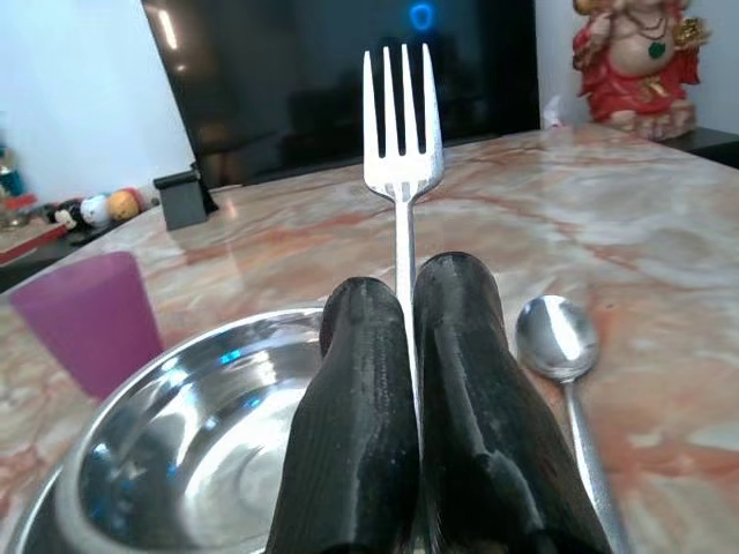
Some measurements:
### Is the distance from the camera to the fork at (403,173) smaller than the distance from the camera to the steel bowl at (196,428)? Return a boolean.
True

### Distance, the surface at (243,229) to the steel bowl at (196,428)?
About 45.6 centimetres.

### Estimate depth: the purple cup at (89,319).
Estimated at 28.1 centimetres.

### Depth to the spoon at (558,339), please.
Somewhere near 25.1 centimetres.

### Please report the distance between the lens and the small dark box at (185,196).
73.6 centimetres, roughly.

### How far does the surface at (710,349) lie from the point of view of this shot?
About 24.7 centimetres.

